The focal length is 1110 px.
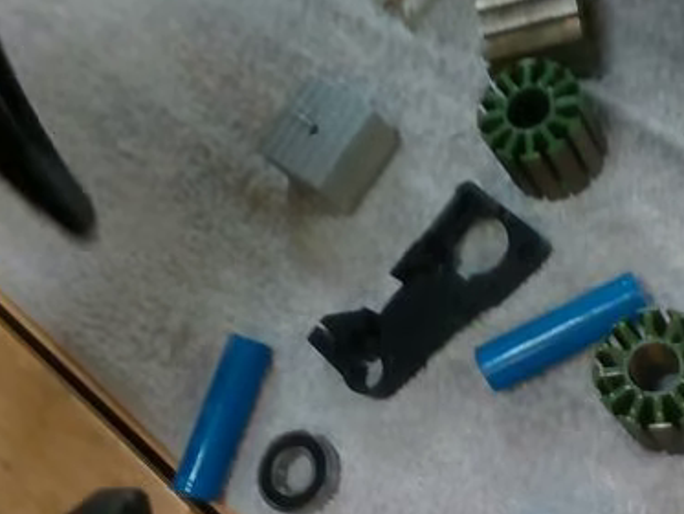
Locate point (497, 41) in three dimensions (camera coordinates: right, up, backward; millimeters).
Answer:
(59, 82, -421)

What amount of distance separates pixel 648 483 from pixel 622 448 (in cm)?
1.5

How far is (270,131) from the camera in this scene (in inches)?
18.32

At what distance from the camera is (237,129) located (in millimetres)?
506

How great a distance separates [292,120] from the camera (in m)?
0.46

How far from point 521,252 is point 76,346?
208mm

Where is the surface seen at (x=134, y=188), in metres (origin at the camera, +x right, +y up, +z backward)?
(-0.095, 0.032, -0.521)

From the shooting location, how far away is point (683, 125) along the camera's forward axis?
0.41 metres

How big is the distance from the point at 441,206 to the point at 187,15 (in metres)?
0.18

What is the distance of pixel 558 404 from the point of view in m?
0.40

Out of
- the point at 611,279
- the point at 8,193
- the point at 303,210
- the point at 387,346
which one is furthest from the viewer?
the point at 8,193

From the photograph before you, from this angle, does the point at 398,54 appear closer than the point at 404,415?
No

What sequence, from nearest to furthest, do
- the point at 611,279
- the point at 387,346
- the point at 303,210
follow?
the point at 611,279
the point at 387,346
the point at 303,210

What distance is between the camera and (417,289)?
1.425 ft

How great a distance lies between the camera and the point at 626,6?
43.8 cm

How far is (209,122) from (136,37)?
0.235 feet

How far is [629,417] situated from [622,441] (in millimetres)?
34

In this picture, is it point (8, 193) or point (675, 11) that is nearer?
point (675, 11)

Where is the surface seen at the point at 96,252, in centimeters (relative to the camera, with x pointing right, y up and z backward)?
(-11.1, 0.2, -51.7)

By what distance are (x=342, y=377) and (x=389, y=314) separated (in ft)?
0.10

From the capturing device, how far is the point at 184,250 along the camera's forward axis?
496 millimetres

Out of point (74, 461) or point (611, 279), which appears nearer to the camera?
point (611, 279)

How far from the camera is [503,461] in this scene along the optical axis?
399mm
